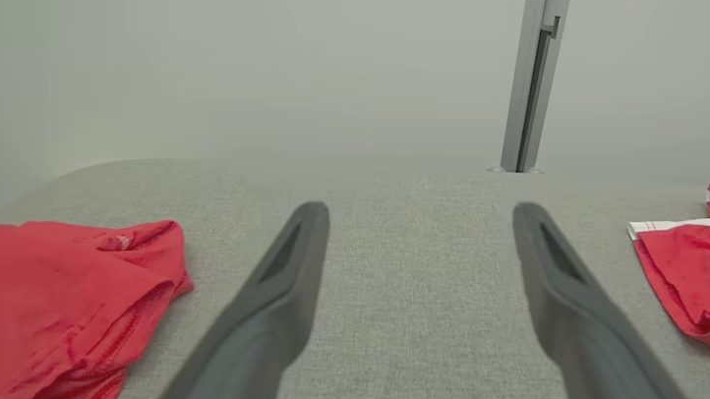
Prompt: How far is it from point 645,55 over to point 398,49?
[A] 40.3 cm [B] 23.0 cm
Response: A

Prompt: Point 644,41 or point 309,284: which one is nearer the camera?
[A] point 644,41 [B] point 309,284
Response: B

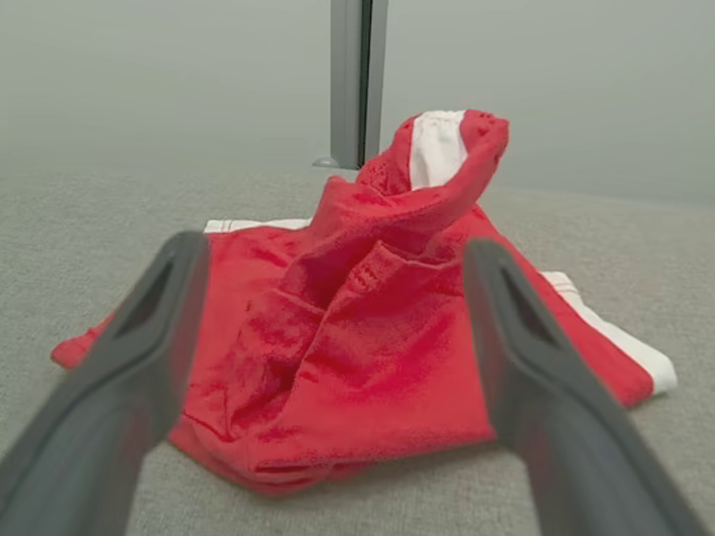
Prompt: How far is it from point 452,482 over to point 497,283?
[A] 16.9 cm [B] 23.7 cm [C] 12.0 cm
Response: A

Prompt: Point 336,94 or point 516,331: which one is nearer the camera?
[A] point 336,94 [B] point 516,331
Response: B

